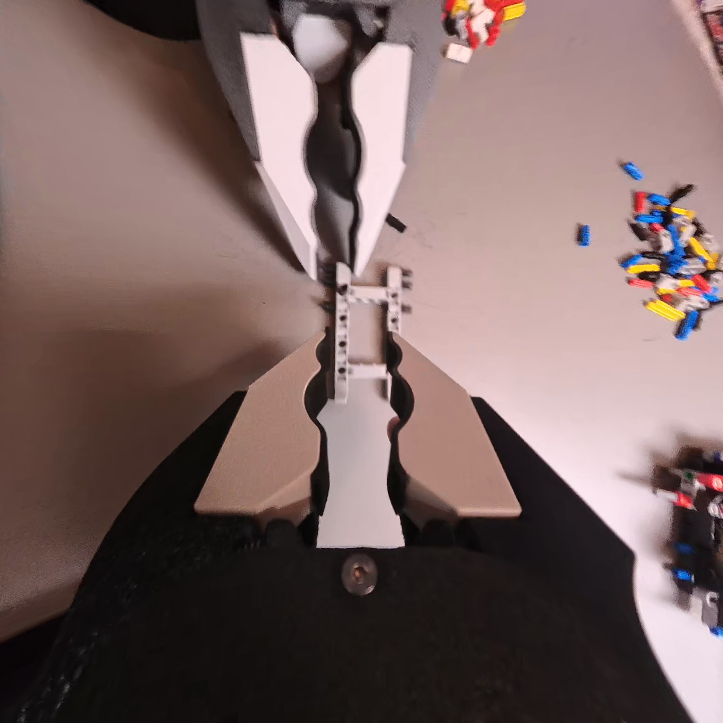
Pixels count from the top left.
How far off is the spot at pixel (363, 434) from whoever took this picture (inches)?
7 inches

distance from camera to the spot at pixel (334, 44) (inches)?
5 inches

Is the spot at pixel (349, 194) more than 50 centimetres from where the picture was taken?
No

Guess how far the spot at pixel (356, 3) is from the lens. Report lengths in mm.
114 millimetres

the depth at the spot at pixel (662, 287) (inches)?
9 inches

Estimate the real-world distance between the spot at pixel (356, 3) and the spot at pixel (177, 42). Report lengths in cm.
16 centimetres

